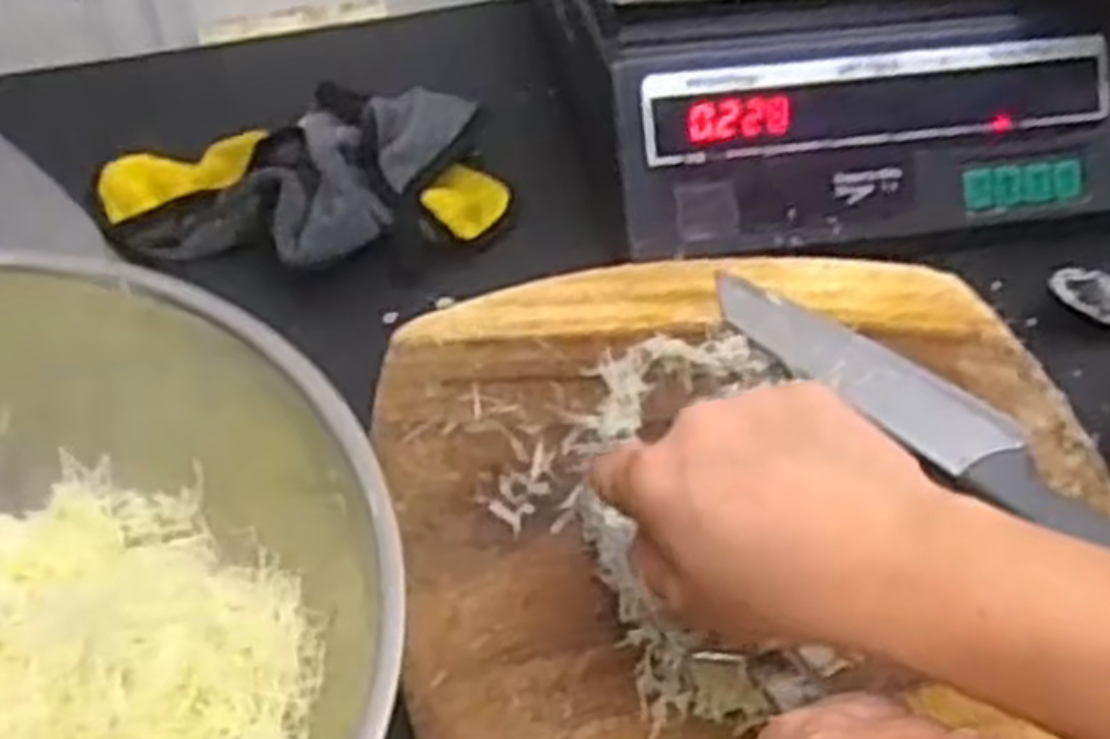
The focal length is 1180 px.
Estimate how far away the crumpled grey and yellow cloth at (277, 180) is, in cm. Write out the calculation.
Endpoints: (95, 199), (477, 125)
Real size ≈ 19.5 cm
Size in the image = √((477 - 95)² + (199 - 125)²) = 389 px
Distance from the camera = focal length · real size / size in the image = 1180 · 19.5 / 389 = 59.2 cm
